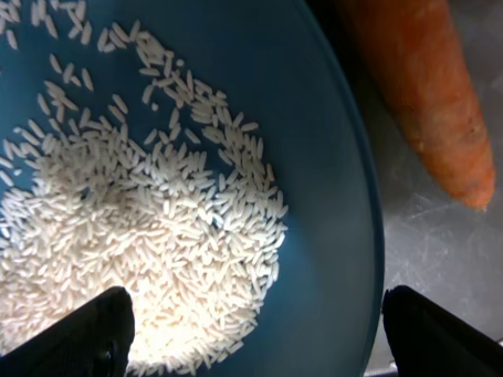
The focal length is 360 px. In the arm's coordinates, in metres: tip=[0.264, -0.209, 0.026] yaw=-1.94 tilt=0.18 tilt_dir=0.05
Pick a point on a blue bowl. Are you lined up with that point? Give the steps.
Blue bowl: pixel (237, 24)
Where the gripper would land: (259, 254)
Gap right in the image: about -0.006 m
Gap up in the image: about 0.072 m
Image right, in the arm's axes = (cos(yaw), sin(yaw)) = (cos(-1.94), sin(-1.94)) = (-0.361, -0.933)
Image up, in the arm's axes = (-sin(yaw), cos(yaw)) = (0.933, -0.361)
Move = gap right * image right + gap up * image up = -0.006 * (-0.361, -0.933) + 0.072 * (0.933, -0.361) = (0.069, -0.020) m
New position = tip + move = (0.264, -0.209) + (0.069, -0.020) = (0.333, -0.229) m
Length of the move = sqrt(0.069^2 + (-0.020)^2) = 0.072 m
Lined up (within 0.02 m)? 0.072 >= 0.02, so no
